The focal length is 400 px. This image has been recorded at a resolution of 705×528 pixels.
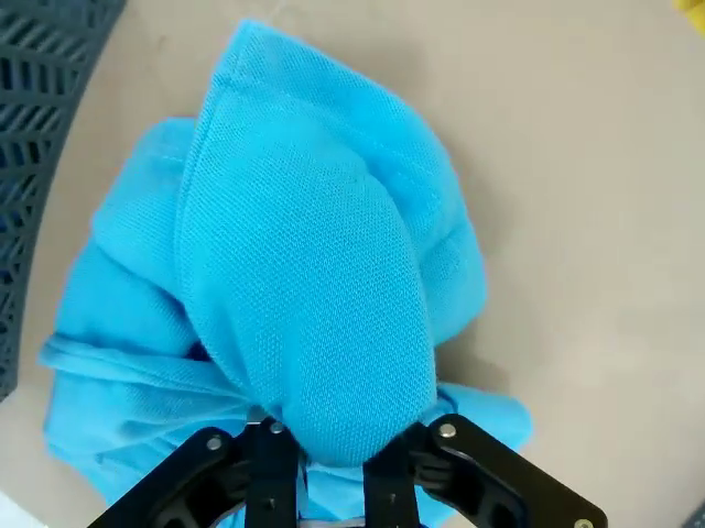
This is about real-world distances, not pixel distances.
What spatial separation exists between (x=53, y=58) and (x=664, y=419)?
1.286 feet

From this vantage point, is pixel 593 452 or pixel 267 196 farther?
pixel 593 452

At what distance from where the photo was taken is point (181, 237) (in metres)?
0.103

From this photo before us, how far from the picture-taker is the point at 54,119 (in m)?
0.140

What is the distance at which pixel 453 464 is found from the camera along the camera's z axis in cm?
9.0

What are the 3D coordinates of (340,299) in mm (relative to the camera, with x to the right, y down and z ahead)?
(-3, 7, 97)

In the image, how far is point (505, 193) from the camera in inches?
6.34

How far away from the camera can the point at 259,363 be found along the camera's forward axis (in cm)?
9.9

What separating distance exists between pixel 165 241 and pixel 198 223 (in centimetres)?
1.6

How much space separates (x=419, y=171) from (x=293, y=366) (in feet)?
0.217

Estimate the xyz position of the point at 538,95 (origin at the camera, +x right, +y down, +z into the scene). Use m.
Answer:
(0.080, -0.077, 0.149)

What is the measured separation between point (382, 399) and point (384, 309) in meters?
0.022

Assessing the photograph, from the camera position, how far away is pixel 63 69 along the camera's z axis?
0.414ft

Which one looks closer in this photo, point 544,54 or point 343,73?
point 343,73

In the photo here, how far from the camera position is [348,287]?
0.098m

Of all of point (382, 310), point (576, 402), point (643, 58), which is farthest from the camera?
point (576, 402)

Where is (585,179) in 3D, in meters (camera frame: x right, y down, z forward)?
(0.106, -0.042, 0.158)

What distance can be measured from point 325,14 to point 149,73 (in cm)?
8.2

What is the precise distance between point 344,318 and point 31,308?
0.676 feet

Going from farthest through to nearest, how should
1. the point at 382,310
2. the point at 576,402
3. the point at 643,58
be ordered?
the point at 576,402 > the point at 643,58 > the point at 382,310

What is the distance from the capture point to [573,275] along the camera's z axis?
0.170 metres

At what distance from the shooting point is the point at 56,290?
17.8 centimetres

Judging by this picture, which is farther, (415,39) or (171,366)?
(415,39)
